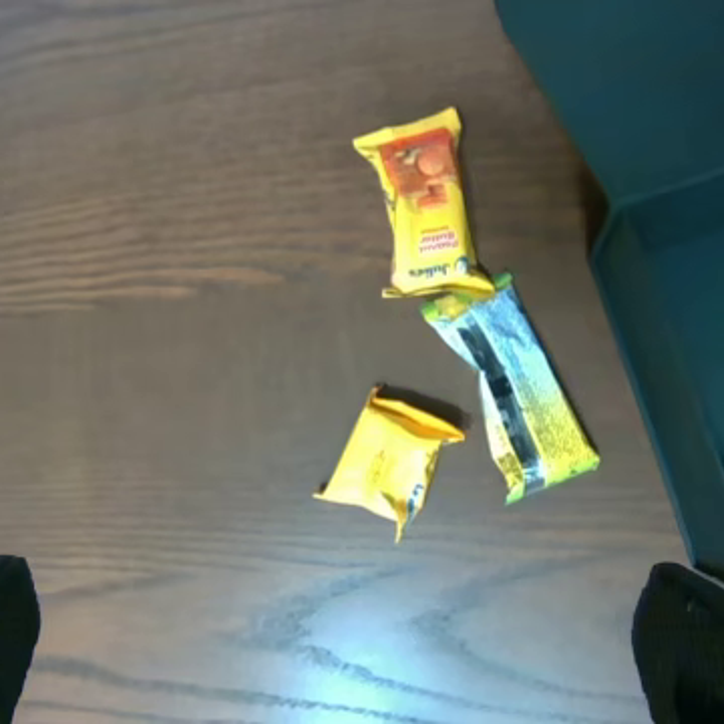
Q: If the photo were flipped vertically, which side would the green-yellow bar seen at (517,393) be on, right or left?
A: right
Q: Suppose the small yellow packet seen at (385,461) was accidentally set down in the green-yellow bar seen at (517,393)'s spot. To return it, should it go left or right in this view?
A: left
